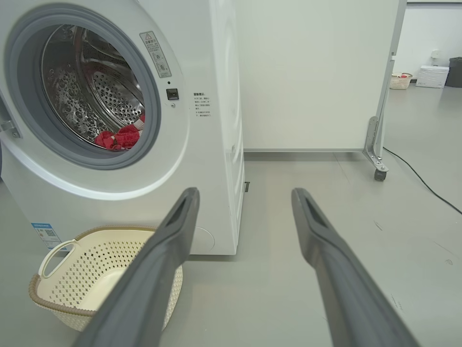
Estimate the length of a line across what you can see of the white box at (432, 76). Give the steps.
True size ≈ 29.7 cm
Edge pixels: (418, 75), (446, 77)
Size in the image = sqrt((446 - 418)^2 + (77 - 75)^2) = 28 px
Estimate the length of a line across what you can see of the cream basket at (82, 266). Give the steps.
True size ≈ 23.7 cm
Edge pixels: (51, 310), (112, 226)
Size in the image = sqrt((112 - 51)^2 + (310 - 226)^2) = 104 px
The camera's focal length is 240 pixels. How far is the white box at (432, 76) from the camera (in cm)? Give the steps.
Depth = focal length * true size / size in the image = 240 * 29.7 / 28 = 254.6 cm
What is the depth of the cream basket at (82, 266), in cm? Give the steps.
Depth = focal length * true size / size in the image = 240 * 23.7 / 104 = 54.7 cm
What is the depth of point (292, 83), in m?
0.99
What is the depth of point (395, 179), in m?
1.04
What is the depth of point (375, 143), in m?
1.10
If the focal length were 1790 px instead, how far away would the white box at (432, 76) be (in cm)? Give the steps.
Depth = focal length * true size / size in the image = 1790 * 29.7 / 28 = 1898.7 cm
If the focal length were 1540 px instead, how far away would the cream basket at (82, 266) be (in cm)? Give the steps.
Depth = focal length * true size / size in the image = 1540 * 23.7 / 104 = 350.9 cm
